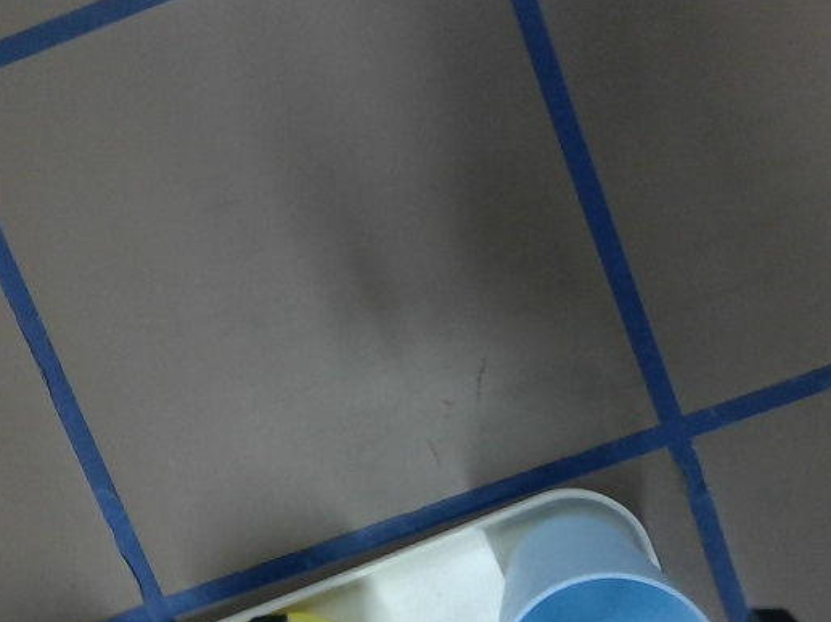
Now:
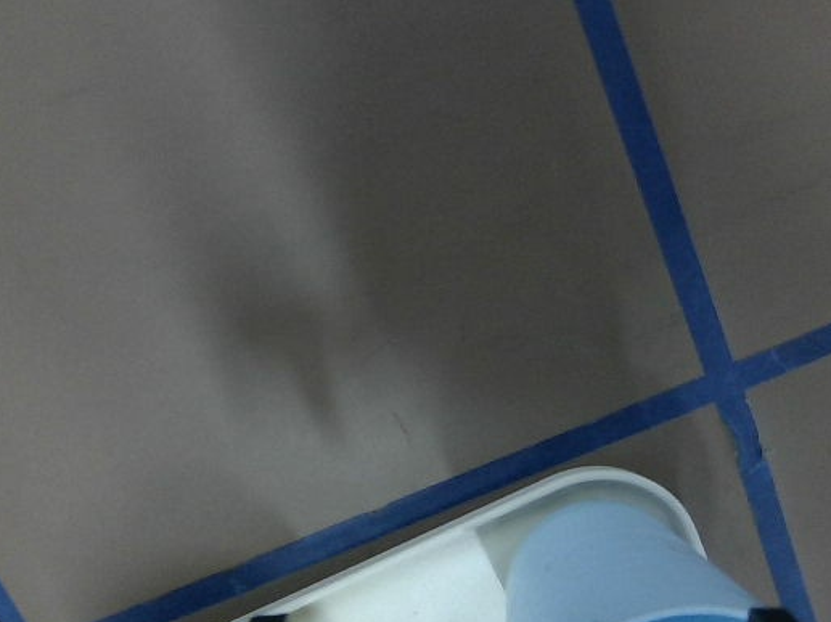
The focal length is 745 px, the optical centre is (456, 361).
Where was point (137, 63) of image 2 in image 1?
[268, 194]
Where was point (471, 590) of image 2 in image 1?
[480, 579]
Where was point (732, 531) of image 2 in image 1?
[683, 547]
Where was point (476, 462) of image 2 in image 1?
[487, 480]
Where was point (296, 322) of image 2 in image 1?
[362, 371]
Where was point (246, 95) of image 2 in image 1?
[339, 216]
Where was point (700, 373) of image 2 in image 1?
[656, 423]
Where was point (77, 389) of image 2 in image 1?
[209, 412]
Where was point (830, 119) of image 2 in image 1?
[752, 242]
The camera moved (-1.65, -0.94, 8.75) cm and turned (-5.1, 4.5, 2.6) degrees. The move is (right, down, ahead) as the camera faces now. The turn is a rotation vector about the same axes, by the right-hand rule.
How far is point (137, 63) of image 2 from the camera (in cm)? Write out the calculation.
Same point in image 1: (268, 194)
Lens distortion: small
Without the rotation = (268, 194) rotated by (5.1, -4.5, -2.6) degrees = (190, 128)
Disparity in y = 128 − 63 = 65 px
Pixels from centre = 128 − 361 = -233 px
Depth = (focal length × move down − pixels from centre × move ahead) ÷ disparity = (745 × (-0.94) − (-233) × 8.75) ÷ 65 = (-700.3 − (-2038.75)) ÷ 65 = 1338.45 ÷ 65 = 20.6 cm
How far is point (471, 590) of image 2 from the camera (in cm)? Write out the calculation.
Same point in image 1: (480, 579)
Lens distortion: small
Without the rotation = (480, 579) rotated by (5.1, -4.5, -2.6) degrees = (430, 509)
Disparity in y = 509 − 590 = -81 px
Pixels from centre = 509 − 361 = 148 px
Depth = (focal length × move down − pixels from centre × move ahead) ÷ disparity = (745 × (-0.94) − 148 × 8.75) ÷ (-81) = (-700.3 − 1295) ÷ (-81) = -1995.3 ÷ (-81) = 24.6 cm
